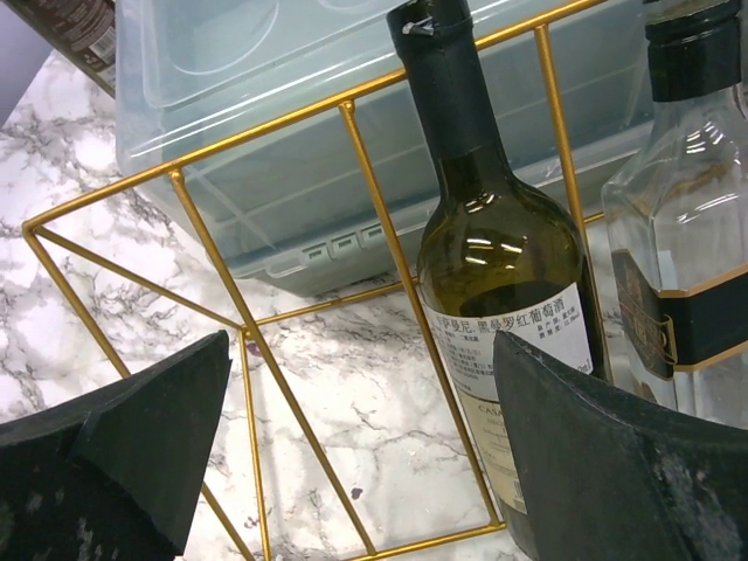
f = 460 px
the wine bottle near (503, 257) L-R distance from jaws: 5 centimetres right
forward distance from the gripper tips along the tool axis to the gold wine rack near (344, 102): 10 centimetres
the wine bottle near (503, 257) ahead of fingertips along the gripper's axis: 4 centimetres
